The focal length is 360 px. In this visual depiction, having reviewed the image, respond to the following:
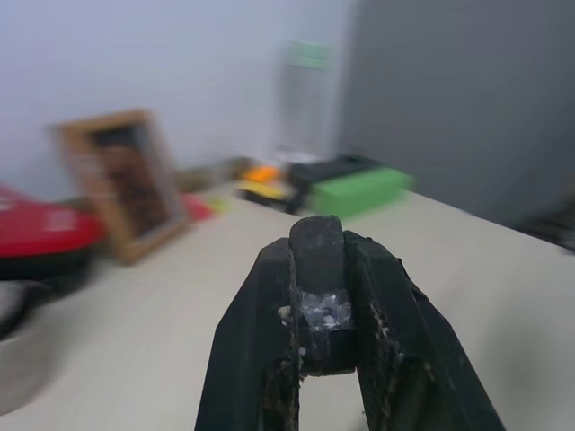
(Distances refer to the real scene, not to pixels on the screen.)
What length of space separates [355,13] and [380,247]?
0.916 m

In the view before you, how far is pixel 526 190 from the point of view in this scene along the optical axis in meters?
0.842

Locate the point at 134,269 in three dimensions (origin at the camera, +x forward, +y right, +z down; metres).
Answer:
(0.436, -0.188, 0.064)

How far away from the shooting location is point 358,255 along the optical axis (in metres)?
0.079

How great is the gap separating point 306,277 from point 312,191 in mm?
540

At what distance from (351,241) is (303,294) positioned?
0.060 ft

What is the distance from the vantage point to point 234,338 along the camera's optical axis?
0.063 metres

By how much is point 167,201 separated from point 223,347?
483 millimetres

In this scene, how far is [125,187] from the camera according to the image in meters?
0.455

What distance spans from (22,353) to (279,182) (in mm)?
540

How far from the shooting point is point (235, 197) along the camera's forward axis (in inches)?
25.87

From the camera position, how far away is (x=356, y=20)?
84.7cm

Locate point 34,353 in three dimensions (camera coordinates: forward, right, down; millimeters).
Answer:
(260, -187, 101)

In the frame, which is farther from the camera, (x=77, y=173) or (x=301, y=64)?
(x=301, y=64)

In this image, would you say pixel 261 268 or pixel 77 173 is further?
pixel 77 173

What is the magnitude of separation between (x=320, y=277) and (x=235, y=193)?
602 mm

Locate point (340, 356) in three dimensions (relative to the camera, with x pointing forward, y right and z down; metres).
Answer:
(0.075, 0.011, 0.029)

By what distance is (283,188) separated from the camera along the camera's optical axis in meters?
0.716

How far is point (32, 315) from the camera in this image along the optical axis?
0.265m

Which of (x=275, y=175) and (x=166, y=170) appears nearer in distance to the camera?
(x=166, y=170)

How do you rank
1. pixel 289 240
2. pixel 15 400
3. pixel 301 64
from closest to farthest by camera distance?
1. pixel 289 240
2. pixel 15 400
3. pixel 301 64

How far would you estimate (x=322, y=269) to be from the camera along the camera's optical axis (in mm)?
84

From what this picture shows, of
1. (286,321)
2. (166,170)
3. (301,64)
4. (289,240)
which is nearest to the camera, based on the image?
(286,321)
